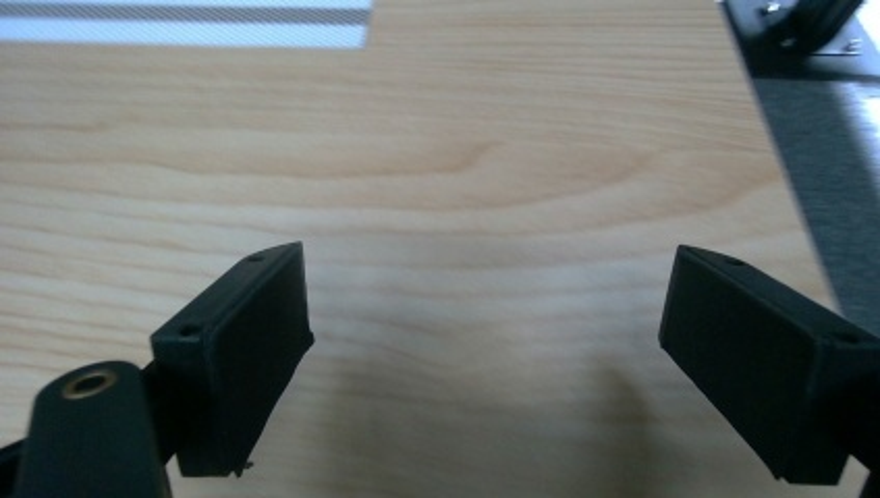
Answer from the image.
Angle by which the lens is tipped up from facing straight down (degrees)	29
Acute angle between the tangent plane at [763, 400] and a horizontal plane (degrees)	85
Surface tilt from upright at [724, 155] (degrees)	90
